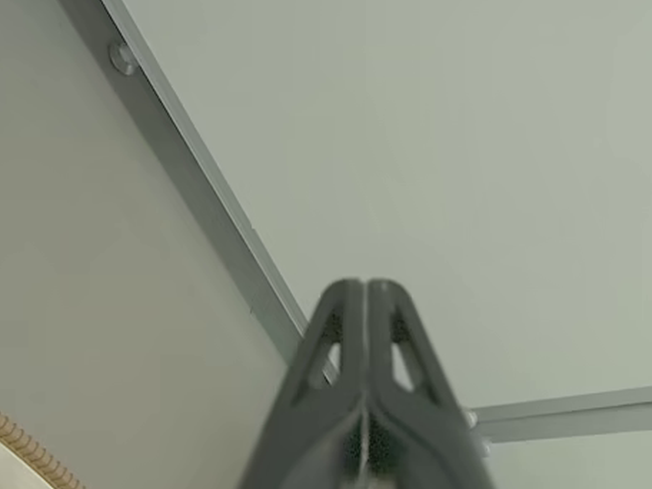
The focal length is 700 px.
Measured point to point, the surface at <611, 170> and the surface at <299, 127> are 30.6 cm apart.
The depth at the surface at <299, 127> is 71.4 cm.
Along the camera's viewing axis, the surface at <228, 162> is 75.8 cm out.
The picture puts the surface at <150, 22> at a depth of 68.2 cm.
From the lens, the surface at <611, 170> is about 66.4 cm away.
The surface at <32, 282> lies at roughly 61.0 cm from the camera.
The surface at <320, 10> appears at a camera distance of 63.6 cm.
